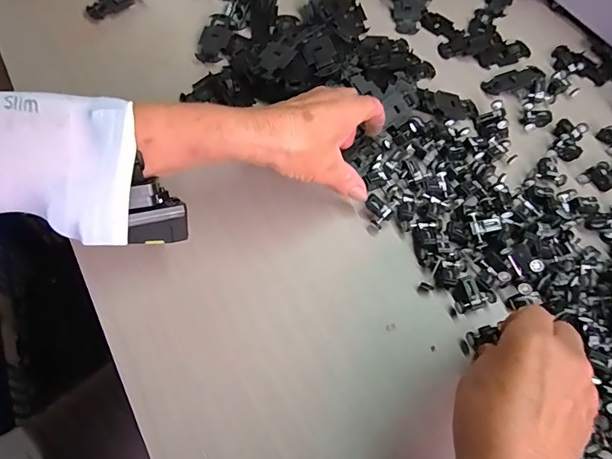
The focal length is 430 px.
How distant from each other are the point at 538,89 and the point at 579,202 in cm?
13.8

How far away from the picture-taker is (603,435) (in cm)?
29.9

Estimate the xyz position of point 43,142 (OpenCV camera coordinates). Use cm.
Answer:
(-15.6, -5.2, 25.5)

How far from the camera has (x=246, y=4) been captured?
482 millimetres

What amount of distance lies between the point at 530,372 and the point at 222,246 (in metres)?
0.228

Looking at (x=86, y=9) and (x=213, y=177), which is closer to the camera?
(x=213, y=177)

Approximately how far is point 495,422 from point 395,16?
44.0cm

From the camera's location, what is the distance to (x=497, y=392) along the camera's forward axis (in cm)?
23.7

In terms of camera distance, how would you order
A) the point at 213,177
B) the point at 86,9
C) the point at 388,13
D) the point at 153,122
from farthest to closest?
the point at 388,13, the point at 86,9, the point at 213,177, the point at 153,122

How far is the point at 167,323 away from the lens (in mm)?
325

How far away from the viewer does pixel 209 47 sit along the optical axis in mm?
445

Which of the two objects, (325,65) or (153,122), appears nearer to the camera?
(153,122)

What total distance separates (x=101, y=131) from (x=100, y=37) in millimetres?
260

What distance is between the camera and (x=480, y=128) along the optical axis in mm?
433

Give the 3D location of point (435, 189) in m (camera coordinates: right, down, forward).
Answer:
(0.113, -0.035, 0.386)

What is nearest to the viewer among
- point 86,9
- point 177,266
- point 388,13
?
point 177,266

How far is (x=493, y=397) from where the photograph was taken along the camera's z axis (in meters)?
0.237

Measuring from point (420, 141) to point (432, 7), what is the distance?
0.209m

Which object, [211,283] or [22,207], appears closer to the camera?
[22,207]

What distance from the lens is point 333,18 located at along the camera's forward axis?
0.464 m

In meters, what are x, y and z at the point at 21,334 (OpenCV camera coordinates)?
(-0.440, 0.162, 0.654)

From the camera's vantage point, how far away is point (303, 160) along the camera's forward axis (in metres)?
0.308

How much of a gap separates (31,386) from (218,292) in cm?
50.5
